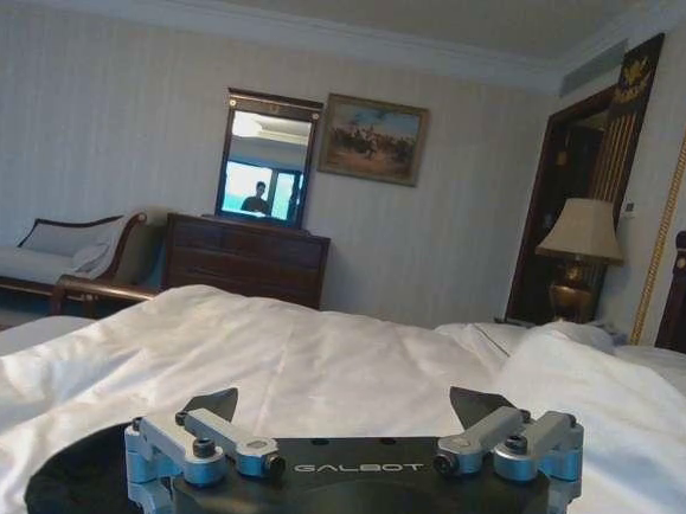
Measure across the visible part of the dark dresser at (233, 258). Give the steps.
Real size ≈ 113.3 cm
Opposite edges: (166, 250), (324, 270)
Apparent size = √((324 - 166)² + (270 - 250)²) = 159 px
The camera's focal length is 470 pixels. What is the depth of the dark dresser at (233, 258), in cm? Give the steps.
Depth = focal length · real size / apparent size = 470 · 113.3 / 159 = 334.9 cm
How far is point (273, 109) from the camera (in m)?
3.644
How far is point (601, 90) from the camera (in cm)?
300.5
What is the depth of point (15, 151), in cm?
371.1
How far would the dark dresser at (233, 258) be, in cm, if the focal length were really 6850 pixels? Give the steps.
Depth = focal length · real size / apparent size = 6850 · 113.3 / 159 = 4881.2 cm
